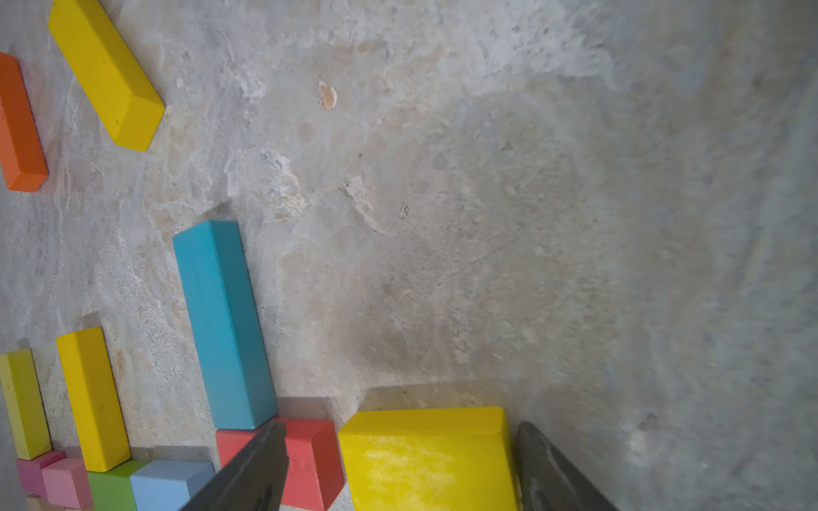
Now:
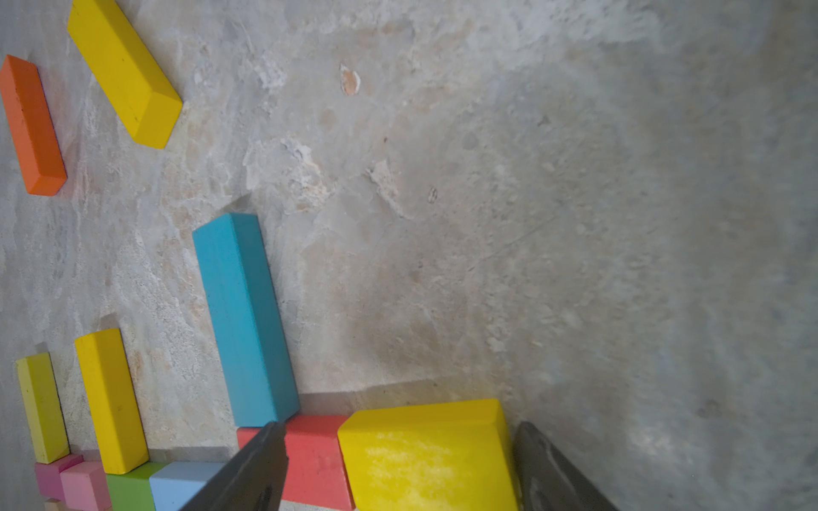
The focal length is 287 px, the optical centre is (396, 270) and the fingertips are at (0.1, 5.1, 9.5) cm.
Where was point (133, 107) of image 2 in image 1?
[114, 110]
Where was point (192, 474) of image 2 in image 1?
[173, 473]
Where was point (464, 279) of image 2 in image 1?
[432, 294]
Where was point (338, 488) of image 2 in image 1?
[310, 490]
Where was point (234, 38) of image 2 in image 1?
[216, 46]
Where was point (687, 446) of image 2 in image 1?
[630, 456]
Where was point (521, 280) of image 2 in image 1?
[484, 296]
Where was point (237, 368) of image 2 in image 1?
[216, 371]
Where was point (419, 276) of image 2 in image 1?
[391, 288]
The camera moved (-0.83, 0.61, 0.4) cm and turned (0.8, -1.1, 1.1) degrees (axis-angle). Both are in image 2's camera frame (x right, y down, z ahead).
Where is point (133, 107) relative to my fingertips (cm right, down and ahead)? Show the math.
Same point in image 1: (114, 110)
Lens distortion: small
Corrected for the turn = (114, 110) rotated by (-0.8, 1.1, -1.1) degrees = (124, 123)
Shift in y = 123 - 107 = 16 px
Pixels from centre = 123 - 270 = -147 px
Depth = (focal length * move down - pixels from centre * move ahead) / shift = (287 * 0.61 - (-147) * 0.4) / 16 = (175.07 - (-58.8)) / 16 = 233.87 / 16 = 14.6 cm
Right of the camera ~ -13.4 cm
Down from the camera ~ -7.8 cm
From the fingertips = (right, down, depth) - fingertips = (-13.4, -7.8, 14.6) - (0.1, 5.1, 9.5) = (-13.5, -12.9, 5.1) cm
Is that point where the fingertips would close? no
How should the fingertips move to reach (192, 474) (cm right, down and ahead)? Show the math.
Same point in image 1: (173, 473)
Lens distortion: small
Corrected for the turn = (173, 473) rotated by (-0.8, 1.1, -1.1) degrees = (183, 480)
Shift in x = 183 - 192 = -9 px, too small to triangulate
Depth by eye ~ 16.5 cm
Right of the camera ~ -11.8 cm
Down from the camera ~ 10.9 cm
From the fingertips = (right, down, depth) - fingertips = (-11.8, 10.9, 16.5) - (0.1, 5.1, 9.5) = (-11.9, 5.8, 7.0) cm
Is that point where the fingertips would close? no
